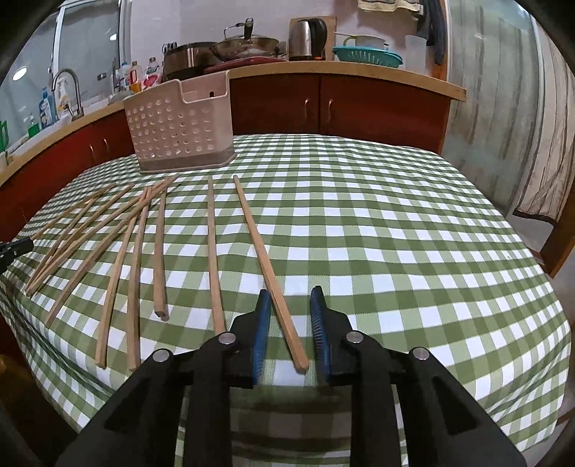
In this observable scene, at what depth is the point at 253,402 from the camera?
0.276 ft

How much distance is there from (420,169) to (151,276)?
39.1cm

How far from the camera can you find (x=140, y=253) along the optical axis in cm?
16.1

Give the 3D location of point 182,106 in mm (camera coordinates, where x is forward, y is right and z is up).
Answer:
(237, -148, 188)

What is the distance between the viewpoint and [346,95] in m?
0.502

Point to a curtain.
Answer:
[510, 108]

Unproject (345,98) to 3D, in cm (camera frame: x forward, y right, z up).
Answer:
(51.1, 15.8, 40.6)

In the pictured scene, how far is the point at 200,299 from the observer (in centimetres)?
13.2

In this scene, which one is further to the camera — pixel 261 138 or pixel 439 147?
pixel 439 147

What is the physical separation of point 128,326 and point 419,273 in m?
0.206

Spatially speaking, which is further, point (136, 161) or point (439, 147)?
point (439, 147)

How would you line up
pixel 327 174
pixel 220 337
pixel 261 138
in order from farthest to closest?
1. pixel 261 138
2. pixel 327 174
3. pixel 220 337

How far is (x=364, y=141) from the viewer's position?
393 millimetres

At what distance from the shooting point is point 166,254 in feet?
0.535

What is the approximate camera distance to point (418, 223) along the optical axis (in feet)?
0.623

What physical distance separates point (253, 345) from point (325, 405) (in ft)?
0.167

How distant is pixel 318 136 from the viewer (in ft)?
1.383

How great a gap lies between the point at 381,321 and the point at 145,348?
0.472 feet
